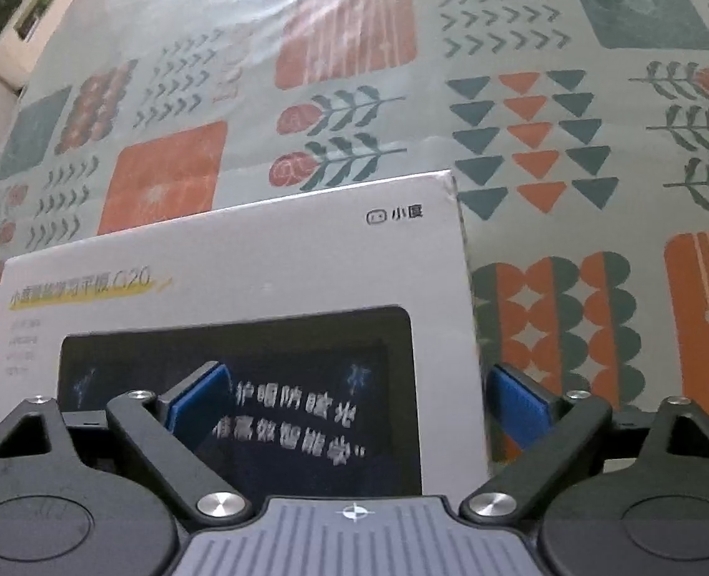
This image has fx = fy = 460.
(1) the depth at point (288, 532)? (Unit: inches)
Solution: 2.1 in
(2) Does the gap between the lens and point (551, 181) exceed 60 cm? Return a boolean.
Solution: false
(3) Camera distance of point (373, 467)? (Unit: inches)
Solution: 5.5 in
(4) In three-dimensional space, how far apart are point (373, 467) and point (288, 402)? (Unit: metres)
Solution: 0.036 m
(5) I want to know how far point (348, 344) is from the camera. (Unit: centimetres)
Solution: 15.3 cm
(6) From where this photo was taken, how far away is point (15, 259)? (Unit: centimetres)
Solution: 21.7 cm
